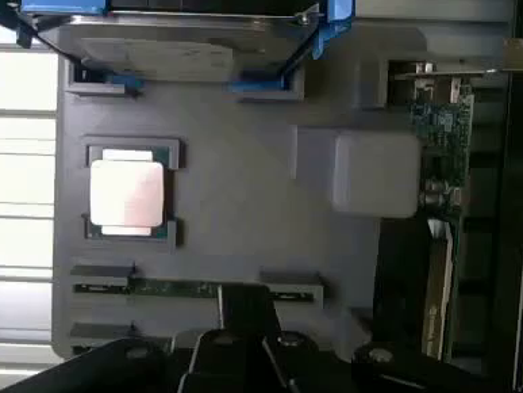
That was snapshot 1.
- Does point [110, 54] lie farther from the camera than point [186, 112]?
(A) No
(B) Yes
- A
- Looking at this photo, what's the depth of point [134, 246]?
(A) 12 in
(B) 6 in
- A
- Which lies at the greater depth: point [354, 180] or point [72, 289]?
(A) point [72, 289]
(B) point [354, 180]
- A
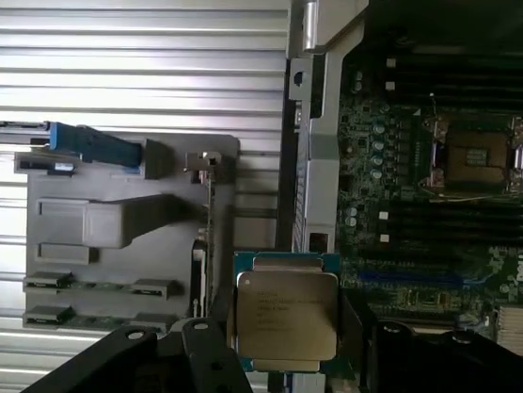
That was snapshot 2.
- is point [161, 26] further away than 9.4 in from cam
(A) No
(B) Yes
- B
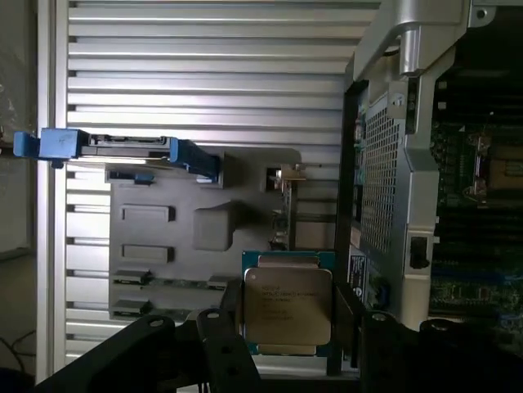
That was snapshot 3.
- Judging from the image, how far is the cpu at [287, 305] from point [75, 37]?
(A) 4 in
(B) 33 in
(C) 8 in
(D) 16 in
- D
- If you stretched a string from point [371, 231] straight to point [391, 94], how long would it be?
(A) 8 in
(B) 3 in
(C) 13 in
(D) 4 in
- D
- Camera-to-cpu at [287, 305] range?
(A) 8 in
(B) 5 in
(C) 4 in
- B
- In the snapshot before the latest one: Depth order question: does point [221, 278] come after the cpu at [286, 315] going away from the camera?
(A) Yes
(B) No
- A
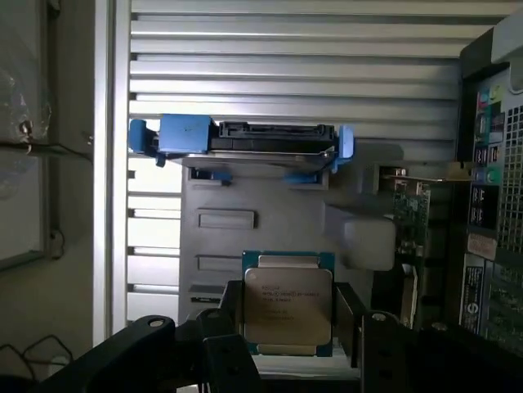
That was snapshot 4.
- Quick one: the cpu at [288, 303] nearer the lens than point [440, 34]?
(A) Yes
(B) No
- A
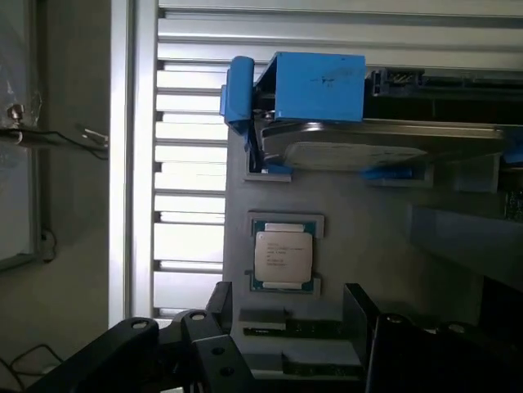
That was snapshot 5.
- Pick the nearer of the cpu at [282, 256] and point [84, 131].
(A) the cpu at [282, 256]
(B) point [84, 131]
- A
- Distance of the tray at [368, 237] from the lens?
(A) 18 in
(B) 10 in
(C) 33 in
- B
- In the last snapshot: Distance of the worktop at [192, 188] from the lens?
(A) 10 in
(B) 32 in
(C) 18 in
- A
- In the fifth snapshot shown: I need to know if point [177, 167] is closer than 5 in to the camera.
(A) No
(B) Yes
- A
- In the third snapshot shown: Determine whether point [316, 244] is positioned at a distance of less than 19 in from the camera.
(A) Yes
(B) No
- A
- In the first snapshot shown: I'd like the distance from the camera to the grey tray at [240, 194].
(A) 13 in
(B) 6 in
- A
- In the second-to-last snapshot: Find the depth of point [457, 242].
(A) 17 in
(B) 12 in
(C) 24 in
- B
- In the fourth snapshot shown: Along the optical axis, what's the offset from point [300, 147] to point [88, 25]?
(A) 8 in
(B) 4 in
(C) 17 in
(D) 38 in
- D
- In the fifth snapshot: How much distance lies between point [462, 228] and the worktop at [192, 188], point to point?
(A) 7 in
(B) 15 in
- A
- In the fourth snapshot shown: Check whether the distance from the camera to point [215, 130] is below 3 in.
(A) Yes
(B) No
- B
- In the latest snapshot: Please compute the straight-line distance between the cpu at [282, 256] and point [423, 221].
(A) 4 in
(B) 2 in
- A
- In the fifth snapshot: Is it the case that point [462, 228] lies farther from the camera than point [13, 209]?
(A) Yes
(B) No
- B
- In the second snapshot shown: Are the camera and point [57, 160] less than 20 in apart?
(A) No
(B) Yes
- B
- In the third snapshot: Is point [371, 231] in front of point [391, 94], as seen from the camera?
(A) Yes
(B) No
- B
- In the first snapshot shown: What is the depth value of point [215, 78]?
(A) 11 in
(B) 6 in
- A
